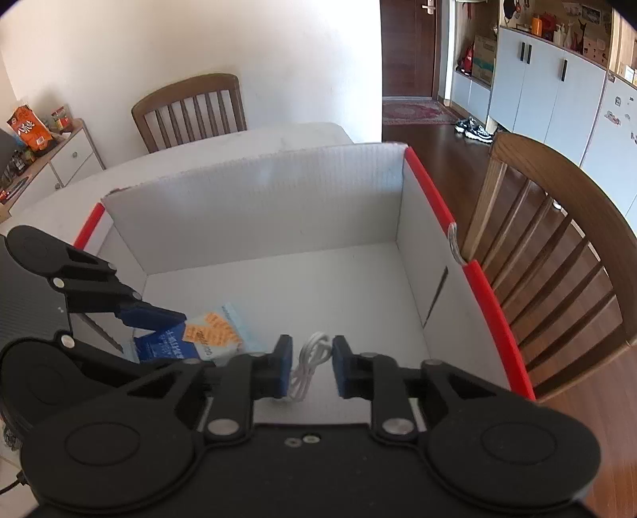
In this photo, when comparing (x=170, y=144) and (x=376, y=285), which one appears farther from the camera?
(x=170, y=144)

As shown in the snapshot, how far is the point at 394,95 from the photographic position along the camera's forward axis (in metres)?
2.442

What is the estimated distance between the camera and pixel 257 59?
890mm

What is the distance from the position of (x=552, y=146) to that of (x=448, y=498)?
82.35 inches

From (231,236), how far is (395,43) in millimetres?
2834

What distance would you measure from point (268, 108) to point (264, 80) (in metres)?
0.123

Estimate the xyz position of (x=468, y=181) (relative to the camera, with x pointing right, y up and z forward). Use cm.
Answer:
(96.2, 56.4, 159.3)

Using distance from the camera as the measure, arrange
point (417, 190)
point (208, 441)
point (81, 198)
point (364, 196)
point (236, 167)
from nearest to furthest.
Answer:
point (208, 441)
point (417, 190)
point (236, 167)
point (364, 196)
point (81, 198)

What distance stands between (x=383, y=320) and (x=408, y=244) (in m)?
0.069

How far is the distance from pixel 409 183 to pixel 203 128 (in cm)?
111.0

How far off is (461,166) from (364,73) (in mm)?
1069

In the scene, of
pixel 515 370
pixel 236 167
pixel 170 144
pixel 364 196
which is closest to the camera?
pixel 515 370

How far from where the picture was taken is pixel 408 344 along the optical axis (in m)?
0.223

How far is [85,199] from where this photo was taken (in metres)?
0.448

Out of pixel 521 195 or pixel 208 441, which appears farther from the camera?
pixel 521 195

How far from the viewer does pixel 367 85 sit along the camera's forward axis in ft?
3.326

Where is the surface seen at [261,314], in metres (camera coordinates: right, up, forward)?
(-0.044, -0.036, 0.255)

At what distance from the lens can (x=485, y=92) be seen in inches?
69.17

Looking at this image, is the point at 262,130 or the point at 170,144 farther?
the point at 170,144

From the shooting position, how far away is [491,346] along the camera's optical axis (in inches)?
4.67

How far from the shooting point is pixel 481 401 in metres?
0.061

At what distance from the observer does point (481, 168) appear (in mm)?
1675

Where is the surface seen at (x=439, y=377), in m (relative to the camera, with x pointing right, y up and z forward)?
(0.037, -0.031, 0.078)
